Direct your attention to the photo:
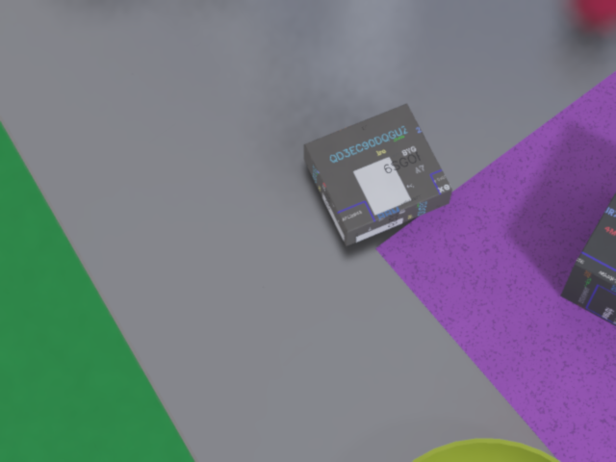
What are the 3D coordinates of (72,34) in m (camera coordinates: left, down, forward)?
(0.179, -0.150, 1.179)

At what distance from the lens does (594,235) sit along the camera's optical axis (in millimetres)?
1046

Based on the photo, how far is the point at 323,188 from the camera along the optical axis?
1.107m

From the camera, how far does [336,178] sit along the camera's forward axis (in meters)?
1.103

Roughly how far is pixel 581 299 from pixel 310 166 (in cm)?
21.6

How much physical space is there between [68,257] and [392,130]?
0.840m

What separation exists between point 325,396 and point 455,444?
0.106 metres

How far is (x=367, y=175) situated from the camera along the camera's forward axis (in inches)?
43.48

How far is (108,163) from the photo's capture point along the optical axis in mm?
1138

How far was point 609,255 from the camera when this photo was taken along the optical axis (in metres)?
1.041

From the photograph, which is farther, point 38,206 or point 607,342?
point 38,206

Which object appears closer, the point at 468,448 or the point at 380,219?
the point at 468,448

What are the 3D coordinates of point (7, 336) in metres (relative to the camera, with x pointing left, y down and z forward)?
(0.357, 0.125, 1.835)

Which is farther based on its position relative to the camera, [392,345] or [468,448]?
[392,345]

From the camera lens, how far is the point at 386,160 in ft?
3.638

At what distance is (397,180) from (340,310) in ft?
0.332

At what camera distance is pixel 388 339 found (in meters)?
1.086
